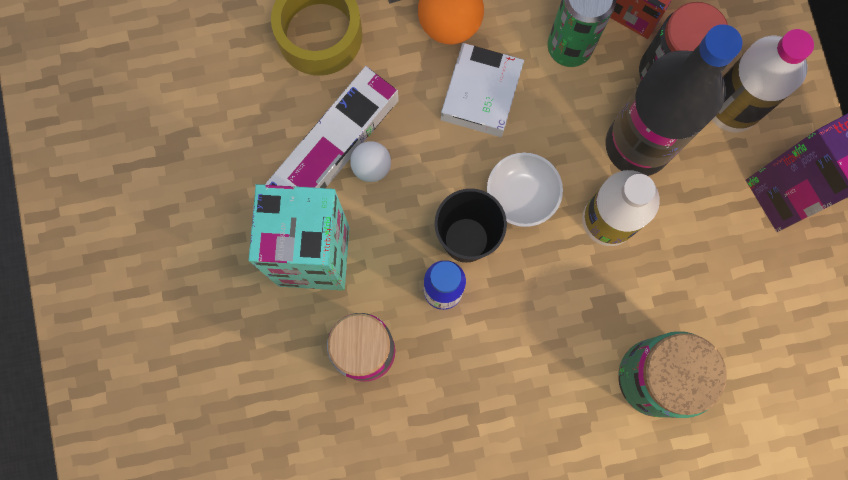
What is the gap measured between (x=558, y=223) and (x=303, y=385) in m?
0.330

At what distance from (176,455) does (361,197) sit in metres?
0.340

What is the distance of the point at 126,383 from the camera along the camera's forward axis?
39.91 inches

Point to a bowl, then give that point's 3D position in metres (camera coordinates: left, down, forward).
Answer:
(526,188), at (-0.114, -0.057, 1.049)

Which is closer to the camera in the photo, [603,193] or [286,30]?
[603,193]

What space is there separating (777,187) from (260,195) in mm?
536

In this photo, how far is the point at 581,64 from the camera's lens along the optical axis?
1.072 metres

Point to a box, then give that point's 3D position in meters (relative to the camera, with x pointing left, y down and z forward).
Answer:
(481, 89), at (-0.063, -0.166, 1.043)

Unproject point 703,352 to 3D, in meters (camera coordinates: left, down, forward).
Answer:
(-0.267, 0.107, 0.903)

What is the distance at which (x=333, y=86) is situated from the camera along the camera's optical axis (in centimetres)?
107.3

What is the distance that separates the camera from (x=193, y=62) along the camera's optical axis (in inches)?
42.42

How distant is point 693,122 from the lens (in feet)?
2.843

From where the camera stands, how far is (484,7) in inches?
42.94

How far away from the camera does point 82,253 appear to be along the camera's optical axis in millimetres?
1038

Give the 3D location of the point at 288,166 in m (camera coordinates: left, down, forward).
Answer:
(0.146, -0.079, 1.017)

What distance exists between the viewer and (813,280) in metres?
1.036

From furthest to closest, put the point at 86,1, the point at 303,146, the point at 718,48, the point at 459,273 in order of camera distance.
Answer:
the point at 86,1
the point at 303,146
the point at 459,273
the point at 718,48

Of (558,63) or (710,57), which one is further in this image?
(558,63)

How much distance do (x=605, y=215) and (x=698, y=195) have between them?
0.550 feet
